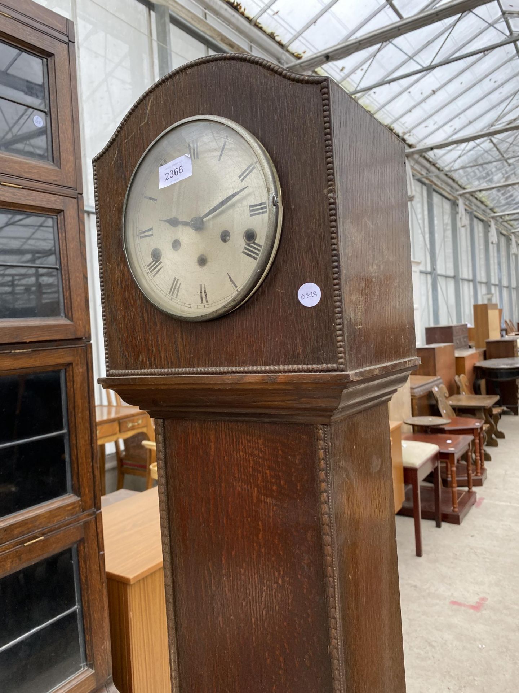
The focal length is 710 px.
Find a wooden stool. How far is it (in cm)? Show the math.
Location: (416, 474)
Edges: (418, 442), (421, 554)
Apparent span = √((421 - 418)² + (554 - 442)²) = 112 px
Real span ≈ 41.5 cm
Depth = focal length × real span / apparent span = 710 × 41.5 / 112 = 263.1 cm
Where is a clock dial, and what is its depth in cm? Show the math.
Location: (202, 218)
Edges: (188, 319), (214, 117)
Apparent span = √((214 - 188)² + (319 - 117)²) = 204 px
Real span ≈ 29.6 cm
Depth = focal length × real span / apparent span = 710 × 29.6 / 204 = 103.0 cm
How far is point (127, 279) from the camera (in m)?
1.094
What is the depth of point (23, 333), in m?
1.241
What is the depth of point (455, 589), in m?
2.287
